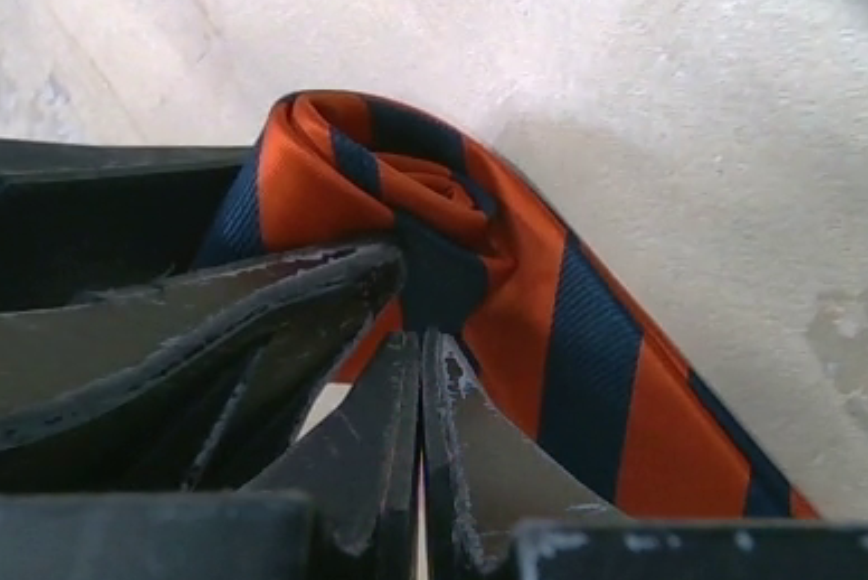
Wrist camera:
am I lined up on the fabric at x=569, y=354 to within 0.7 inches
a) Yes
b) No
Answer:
b
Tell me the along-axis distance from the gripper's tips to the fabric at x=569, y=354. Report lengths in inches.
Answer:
0.6 inches
